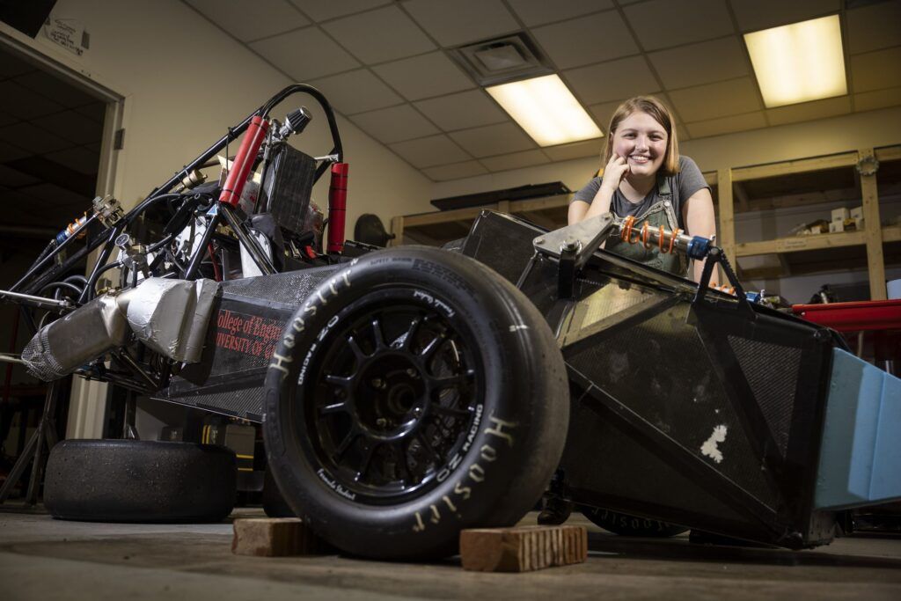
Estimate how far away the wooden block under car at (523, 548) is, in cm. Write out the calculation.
Edges: (459, 553), (587, 545)
Real span ~ 20.9 cm
Apparent span = sqrt((587 - 459)**2 + (553 - 545)**2) = 128 px
Focal length ~ 750 px
Depth = focal length * real span / apparent span = 750 * 20.9 / 128 = 122.5 cm
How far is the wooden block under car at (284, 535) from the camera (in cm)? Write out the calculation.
Edges: (231, 546), (325, 546)
Real span ~ 17.6 cm
Apparent span = 325 - 231 = 94 px
Depth = focal length * real span / apparent span = 750 * 17.6 / 94 = 140.4 cm
